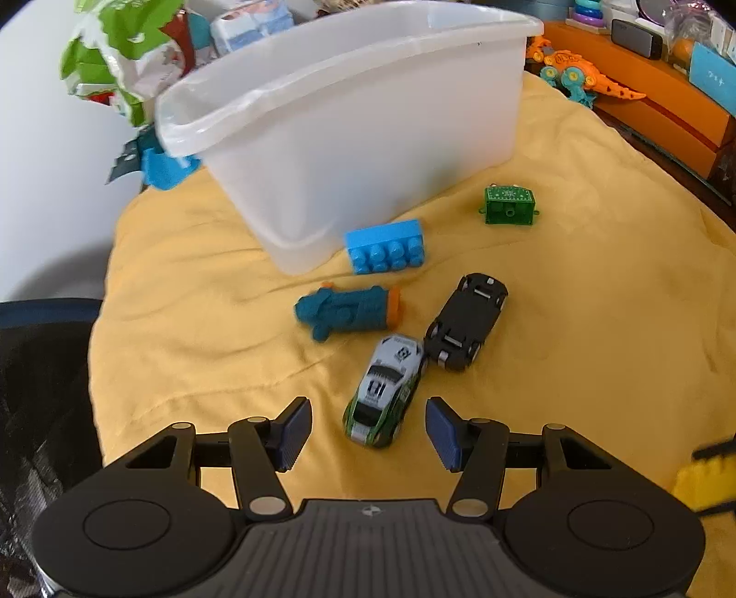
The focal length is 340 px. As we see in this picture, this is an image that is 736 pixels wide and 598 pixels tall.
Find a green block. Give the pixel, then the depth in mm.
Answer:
(508,206), 211 mm

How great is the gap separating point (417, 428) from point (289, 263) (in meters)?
0.14

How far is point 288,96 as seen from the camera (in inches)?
4.92

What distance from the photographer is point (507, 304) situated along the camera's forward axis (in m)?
0.19

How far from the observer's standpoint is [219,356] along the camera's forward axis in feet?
0.70

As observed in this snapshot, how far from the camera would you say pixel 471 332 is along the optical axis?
0.17 meters

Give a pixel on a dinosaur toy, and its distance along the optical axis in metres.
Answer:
[580,74], 0.268 metres

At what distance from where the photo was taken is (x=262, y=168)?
0.16 meters

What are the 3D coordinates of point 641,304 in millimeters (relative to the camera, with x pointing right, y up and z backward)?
(178, 12, -170)

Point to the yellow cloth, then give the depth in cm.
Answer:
(184, 299), 24.7 cm

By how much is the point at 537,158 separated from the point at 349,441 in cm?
27.1

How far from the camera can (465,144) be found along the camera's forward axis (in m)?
0.22

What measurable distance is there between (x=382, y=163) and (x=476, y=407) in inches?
6.03

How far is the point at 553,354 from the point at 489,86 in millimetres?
185

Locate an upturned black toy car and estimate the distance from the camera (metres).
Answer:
(465, 322), 0.179 metres

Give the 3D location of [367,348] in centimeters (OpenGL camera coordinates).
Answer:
(0.0, -1.5, -19.7)

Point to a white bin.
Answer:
(350, 124)

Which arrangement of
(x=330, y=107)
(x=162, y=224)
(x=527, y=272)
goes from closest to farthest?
(x=330, y=107), (x=527, y=272), (x=162, y=224)

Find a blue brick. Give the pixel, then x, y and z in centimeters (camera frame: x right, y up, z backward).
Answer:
[387,246], at (1.2, 4.7, -20.7)

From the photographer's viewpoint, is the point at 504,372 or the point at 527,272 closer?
the point at 504,372

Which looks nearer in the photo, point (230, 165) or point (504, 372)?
point (230, 165)

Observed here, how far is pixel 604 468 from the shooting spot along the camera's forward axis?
0.06 m

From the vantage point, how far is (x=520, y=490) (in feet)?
0.45
